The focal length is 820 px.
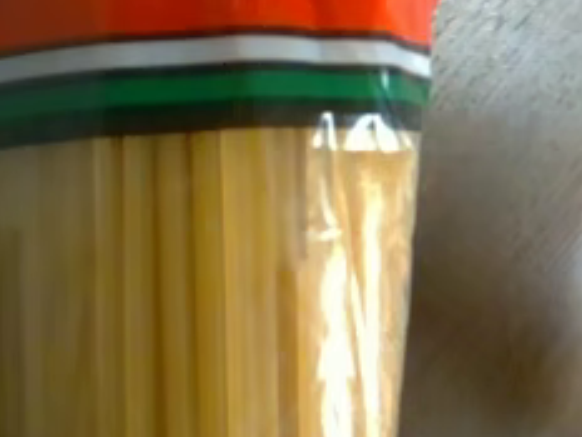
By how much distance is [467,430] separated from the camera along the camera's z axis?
0.188 meters

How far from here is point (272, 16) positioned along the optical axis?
0.056 metres

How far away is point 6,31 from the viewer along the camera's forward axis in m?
0.056

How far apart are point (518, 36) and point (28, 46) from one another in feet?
0.419

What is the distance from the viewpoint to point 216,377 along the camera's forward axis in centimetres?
5.6

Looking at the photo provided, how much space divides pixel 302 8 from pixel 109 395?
0.030 meters

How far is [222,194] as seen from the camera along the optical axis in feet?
0.184

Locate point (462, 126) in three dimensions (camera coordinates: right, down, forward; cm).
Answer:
(3.3, -1.8, 16.3)

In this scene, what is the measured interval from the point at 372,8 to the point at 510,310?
5.36 inches

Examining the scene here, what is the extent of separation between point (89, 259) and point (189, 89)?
0.014 m

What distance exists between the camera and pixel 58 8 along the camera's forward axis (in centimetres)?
5.5

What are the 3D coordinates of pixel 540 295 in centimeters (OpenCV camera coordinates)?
(5.4, 1.7, 18.9)

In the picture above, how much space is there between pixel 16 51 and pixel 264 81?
18 mm

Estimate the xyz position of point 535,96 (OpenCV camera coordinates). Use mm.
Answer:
(49, -25, 172)

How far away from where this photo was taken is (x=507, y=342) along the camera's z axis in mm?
187

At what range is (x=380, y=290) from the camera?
61 millimetres

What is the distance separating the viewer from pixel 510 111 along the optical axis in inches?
6.66
